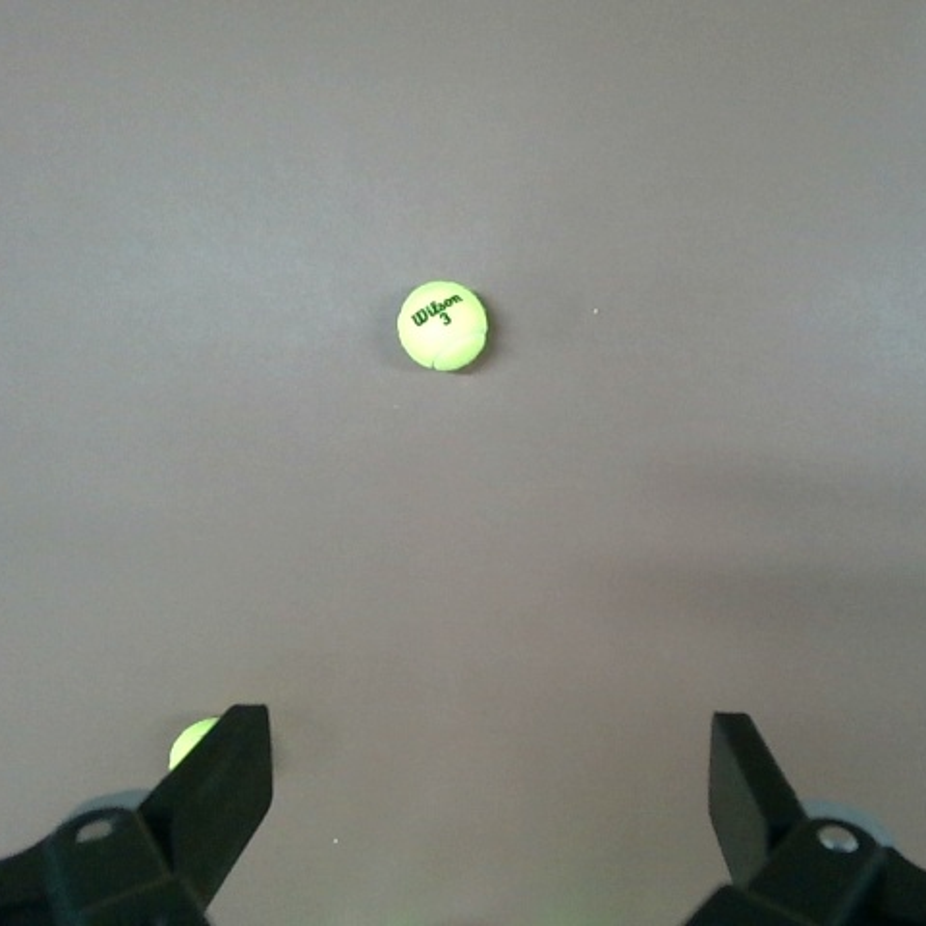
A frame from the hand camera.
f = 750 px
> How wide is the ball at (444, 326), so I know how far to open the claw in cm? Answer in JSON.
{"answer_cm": 6.7}
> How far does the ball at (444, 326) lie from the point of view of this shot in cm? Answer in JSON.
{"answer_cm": 55.4}
